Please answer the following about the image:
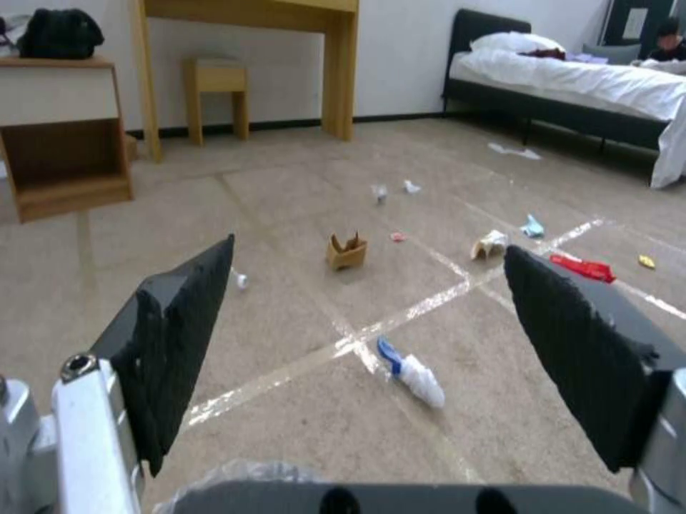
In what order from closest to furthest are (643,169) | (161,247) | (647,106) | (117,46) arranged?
(161,247) < (117,46) < (647,106) < (643,169)

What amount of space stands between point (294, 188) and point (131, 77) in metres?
1.220

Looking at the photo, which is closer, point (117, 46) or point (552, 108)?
point (117, 46)

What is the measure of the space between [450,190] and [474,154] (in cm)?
81.8

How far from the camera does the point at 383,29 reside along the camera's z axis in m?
3.076

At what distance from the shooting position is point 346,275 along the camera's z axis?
121.6cm

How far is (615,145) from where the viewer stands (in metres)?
3.170

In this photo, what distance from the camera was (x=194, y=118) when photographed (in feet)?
7.345

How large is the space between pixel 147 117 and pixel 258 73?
91.5 cm

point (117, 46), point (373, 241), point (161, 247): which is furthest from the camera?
point (117, 46)

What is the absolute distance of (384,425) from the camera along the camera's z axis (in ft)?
2.495

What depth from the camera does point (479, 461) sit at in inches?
28.03

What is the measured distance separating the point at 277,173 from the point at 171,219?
0.680 metres

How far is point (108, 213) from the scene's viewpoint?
1436mm

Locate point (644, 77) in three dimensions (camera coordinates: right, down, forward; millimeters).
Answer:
(2093, -921, 2402)

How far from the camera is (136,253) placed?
1213mm

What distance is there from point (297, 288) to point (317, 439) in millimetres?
467

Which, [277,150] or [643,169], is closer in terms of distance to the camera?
[277,150]

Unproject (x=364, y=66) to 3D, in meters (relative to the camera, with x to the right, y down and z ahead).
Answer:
(0.190, -1.241, 3.054)

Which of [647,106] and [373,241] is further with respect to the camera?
[647,106]

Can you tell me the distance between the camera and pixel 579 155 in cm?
294.9

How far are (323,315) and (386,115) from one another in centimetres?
261.4

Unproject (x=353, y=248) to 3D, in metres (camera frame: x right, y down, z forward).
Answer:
(0.040, -0.018, 1.272)
